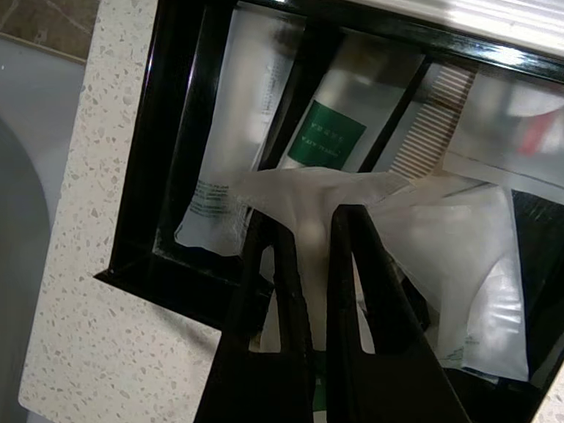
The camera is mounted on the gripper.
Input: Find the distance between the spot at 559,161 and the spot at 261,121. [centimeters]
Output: Close to 13 centimetres.
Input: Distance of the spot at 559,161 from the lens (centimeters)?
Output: The camera is 20 centimetres from the spot at 559,161.
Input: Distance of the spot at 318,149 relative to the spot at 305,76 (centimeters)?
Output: Roughly 3 centimetres.
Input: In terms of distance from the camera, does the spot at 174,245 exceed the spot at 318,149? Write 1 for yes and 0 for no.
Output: 1
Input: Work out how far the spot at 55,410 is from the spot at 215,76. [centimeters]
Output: About 24 centimetres, straight-line.
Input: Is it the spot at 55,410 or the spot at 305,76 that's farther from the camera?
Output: Probably the spot at 55,410.
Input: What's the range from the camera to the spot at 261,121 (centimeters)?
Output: Its depth is about 23 centimetres.
